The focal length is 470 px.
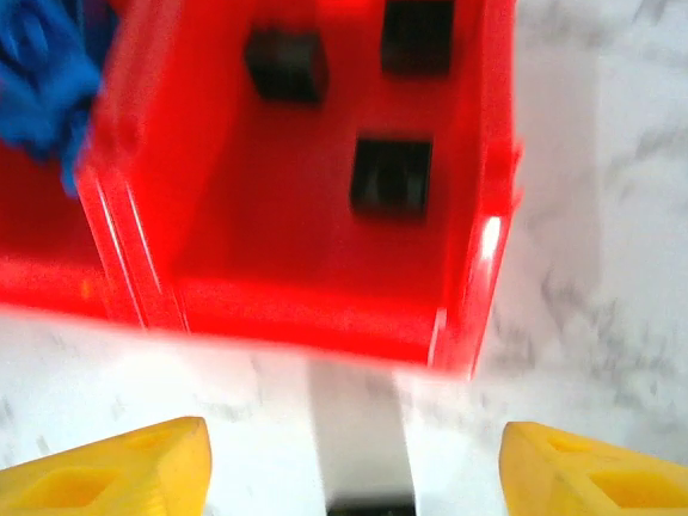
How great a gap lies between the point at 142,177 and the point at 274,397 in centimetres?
10.3

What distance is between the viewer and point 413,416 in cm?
18.8

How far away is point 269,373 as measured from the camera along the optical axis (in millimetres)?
201

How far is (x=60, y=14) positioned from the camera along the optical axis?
0.577ft

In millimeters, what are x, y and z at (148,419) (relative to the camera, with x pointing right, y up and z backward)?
(-84, -70, -202)

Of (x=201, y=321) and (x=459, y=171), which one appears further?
(x=459, y=171)

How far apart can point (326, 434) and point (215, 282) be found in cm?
7.7

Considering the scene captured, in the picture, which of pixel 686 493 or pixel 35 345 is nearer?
pixel 686 493

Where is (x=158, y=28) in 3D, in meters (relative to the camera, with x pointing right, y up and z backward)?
(-0.062, 0.077, -0.158)

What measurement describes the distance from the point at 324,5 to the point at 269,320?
0.524 ft

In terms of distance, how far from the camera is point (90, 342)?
0.708 feet

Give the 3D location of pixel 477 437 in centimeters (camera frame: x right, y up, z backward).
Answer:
(5.2, -7.1, -18.2)

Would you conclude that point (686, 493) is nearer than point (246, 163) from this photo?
Yes

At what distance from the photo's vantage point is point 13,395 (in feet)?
0.70

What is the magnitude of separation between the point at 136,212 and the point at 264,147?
0.09 m

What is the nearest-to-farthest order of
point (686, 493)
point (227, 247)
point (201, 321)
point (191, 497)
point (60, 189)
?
point (686, 493), point (191, 497), point (201, 321), point (227, 247), point (60, 189)

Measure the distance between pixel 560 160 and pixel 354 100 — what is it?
0.10 metres

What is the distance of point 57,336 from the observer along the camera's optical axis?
0.22 meters

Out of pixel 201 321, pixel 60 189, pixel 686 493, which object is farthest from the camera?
pixel 60 189

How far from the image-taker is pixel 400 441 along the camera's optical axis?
7.31 inches

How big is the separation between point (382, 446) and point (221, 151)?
0.451ft

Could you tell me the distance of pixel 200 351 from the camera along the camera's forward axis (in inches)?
8.17

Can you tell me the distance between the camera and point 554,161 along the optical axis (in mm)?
210
